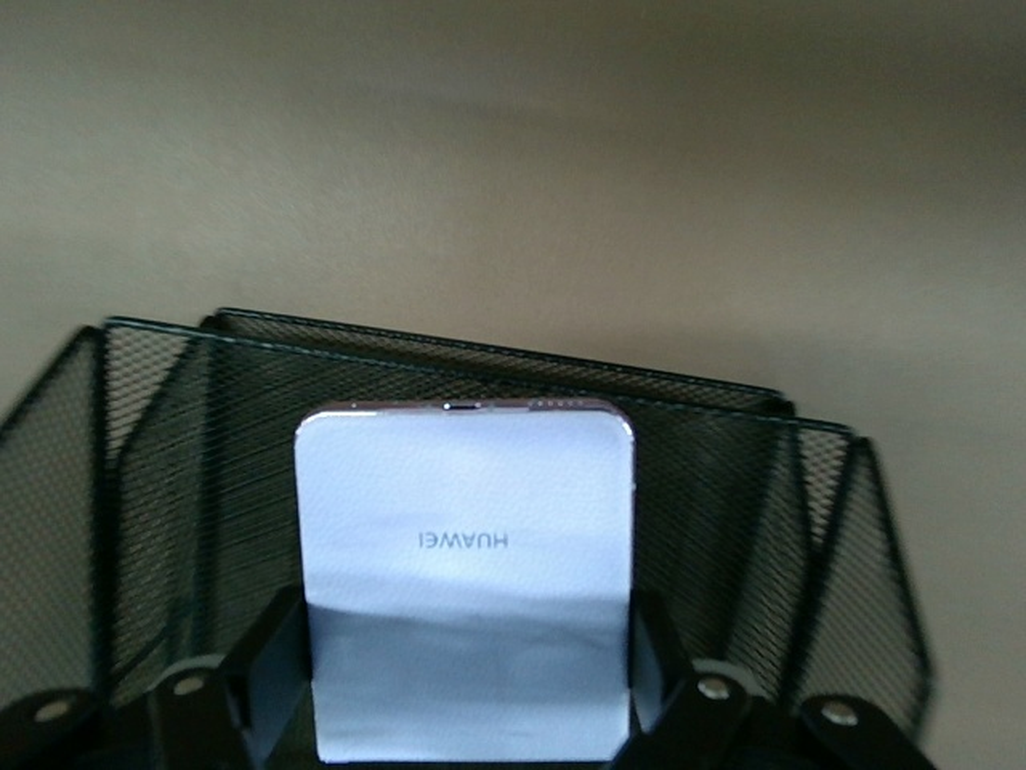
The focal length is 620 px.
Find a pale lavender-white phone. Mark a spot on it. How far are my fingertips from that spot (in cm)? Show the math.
Where the fingertips would meet: pixel (476, 613), depth ≈ 16.4 cm
Pale lavender-white phone: pixel (467, 531), depth ≈ 13.6 cm
Forward = object depth - fingertip depth = 13.6 - 16.4 = -2.8 cm
Right of the fingertips ≈ 0.0 cm
Down from the fingertips ≈ -2.8 cm
Distance = √(forward² + right² + down²) = √((-2.8)² + 0.0² + (-2.8)²) = 4.0 cm
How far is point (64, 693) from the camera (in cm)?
10.9
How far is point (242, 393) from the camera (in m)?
0.265
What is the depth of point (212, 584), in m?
0.281
